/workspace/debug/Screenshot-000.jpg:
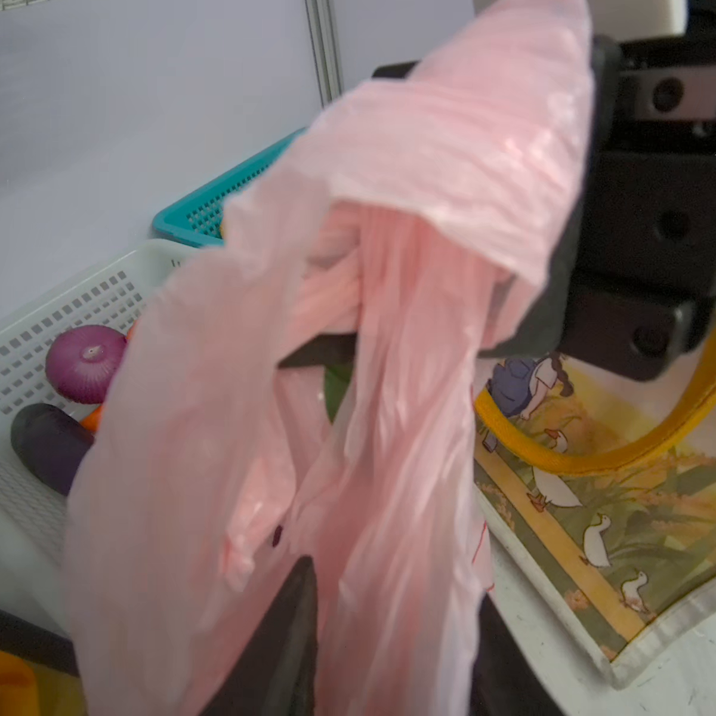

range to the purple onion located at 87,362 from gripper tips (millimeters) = 402
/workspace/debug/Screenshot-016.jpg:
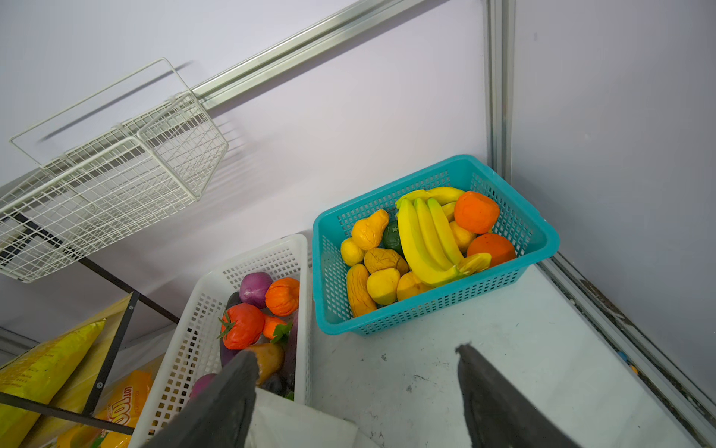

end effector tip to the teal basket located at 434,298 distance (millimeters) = 265
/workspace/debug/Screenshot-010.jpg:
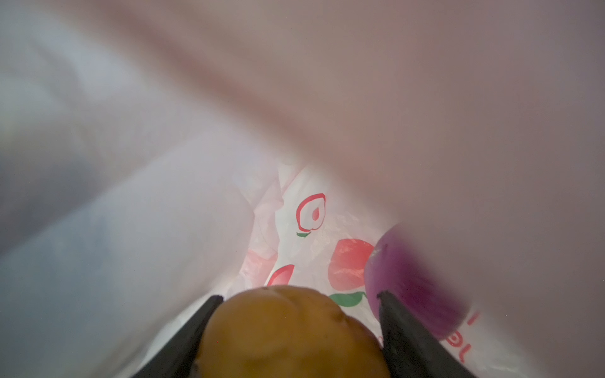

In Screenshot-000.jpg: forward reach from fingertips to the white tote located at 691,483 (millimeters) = 107
